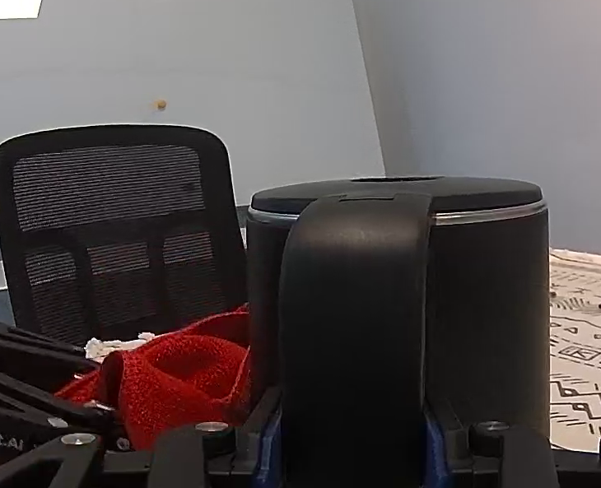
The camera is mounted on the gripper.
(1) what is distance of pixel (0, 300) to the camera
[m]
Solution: 1.567
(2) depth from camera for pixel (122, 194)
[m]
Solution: 1.009
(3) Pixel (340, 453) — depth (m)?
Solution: 0.107
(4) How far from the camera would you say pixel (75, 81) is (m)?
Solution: 1.691
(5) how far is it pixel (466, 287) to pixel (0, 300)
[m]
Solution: 1.693
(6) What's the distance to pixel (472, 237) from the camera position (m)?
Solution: 0.129
